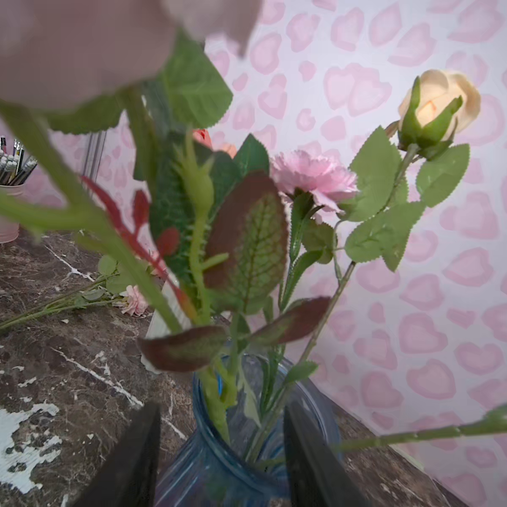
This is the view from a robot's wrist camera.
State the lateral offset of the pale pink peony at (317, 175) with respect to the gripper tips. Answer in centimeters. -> 6.6 centimeters right or so.
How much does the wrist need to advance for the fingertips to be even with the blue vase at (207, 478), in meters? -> The blue vase at (207, 478): 0.035 meters.
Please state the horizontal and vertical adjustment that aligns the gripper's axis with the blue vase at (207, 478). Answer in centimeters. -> It's 0.8 centimeters left and 10.2 centimeters down in the gripper's frame.
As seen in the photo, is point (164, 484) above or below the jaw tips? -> Point (164, 484) appears below the jaw tips in the photo.
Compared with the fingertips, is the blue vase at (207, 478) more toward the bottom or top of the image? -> The blue vase at (207, 478) is closer to the bottom edge than the fingertips.
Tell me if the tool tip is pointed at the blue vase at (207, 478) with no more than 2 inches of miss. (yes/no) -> no
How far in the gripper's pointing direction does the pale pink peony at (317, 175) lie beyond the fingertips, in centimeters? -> About 13.8 centimeters, forward only.
